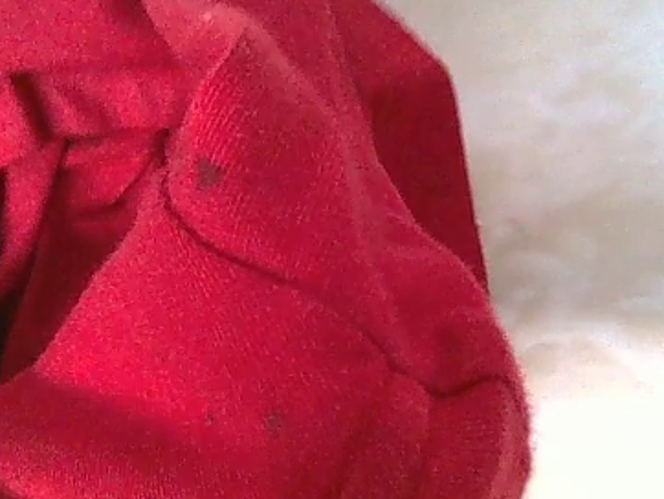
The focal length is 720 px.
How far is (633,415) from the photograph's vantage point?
17.3cm

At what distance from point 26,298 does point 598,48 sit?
16.4 cm

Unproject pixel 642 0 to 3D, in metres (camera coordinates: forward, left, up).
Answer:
(0.182, -0.078, 0.062)

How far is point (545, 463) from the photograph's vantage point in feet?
0.582

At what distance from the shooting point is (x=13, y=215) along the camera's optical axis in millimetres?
197

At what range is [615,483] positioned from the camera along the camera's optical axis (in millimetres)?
173

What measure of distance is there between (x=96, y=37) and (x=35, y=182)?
43 millimetres

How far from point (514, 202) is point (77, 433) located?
12.0 cm

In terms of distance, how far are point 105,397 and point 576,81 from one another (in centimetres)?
13.8

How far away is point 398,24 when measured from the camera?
0.593 ft

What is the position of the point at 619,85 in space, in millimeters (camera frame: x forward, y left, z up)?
(182, -72, 41)

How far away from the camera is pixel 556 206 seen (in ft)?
0.599

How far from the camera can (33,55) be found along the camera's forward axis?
182 mm

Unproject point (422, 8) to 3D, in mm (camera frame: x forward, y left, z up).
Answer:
(196, -24, 64)

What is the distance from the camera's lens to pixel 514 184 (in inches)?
7.31

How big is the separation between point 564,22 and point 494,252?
0.061 meters

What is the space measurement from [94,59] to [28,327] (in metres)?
0.073

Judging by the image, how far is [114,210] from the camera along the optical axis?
20.3 centimetres
